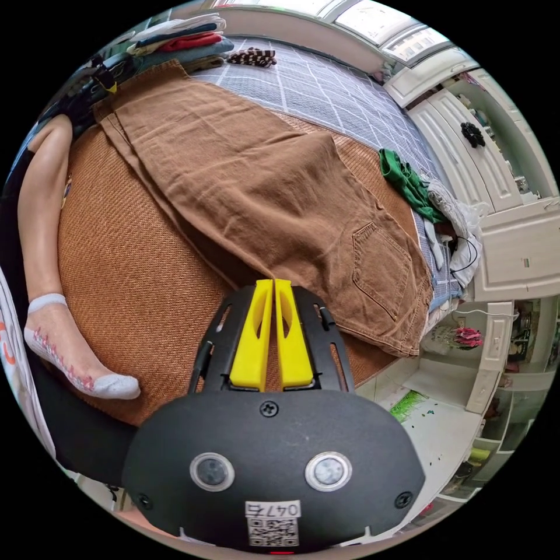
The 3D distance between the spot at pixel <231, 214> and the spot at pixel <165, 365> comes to 8.9 in.
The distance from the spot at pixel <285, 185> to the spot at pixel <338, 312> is 9.2 in.
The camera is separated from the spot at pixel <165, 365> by 6.7 in.
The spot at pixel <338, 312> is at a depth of 10.4 in.
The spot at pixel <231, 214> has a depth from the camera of 8.4 in.
